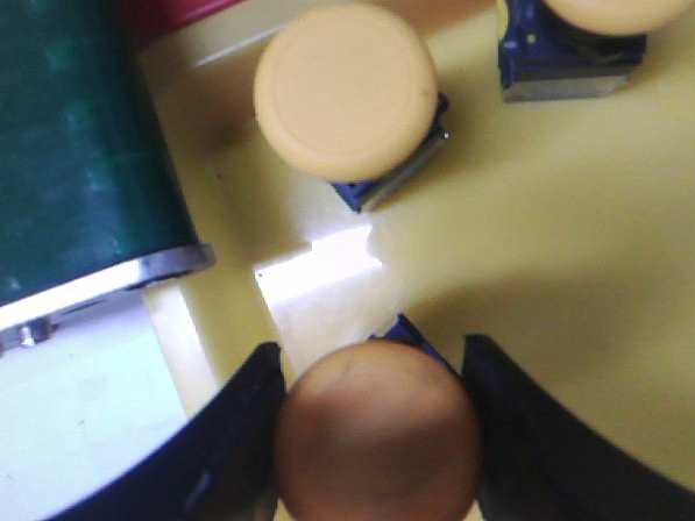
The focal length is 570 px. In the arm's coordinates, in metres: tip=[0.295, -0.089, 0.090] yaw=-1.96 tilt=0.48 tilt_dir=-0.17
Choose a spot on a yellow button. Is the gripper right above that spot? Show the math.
Yellow button: pixel (380, 434)
Going straight down, the gripper lands at: (383, 385)
Offset right in the picture ≈ 0.002 m
Offset up in the picture ≈ -0.004 m
Picture right, in the arm's axes = (cos(yaw), sin(yaw)) = (cos(-1.96), sin(-1.96)) = (-0.379, -0.925)
Picture up, in the arm's axes = (-sin(yaw), cos(yaw)) = (0.925, -0.379)
Move = offset right × picture right + offset up × picture up = 0.002 × (-0.379, -0.925) + (-0.004) × (0.925, -0.379) = (-0.004, 0.000) m
New position = tip + move = (0.295, -0.089) + (-0.004, 0.000) = (0.291, -0.089) m
Length of the move = √((-0.004)² + 0.000²) = 0.004 m
Lined up (within 0.02 m)? 0.004 < 0.02, so yes
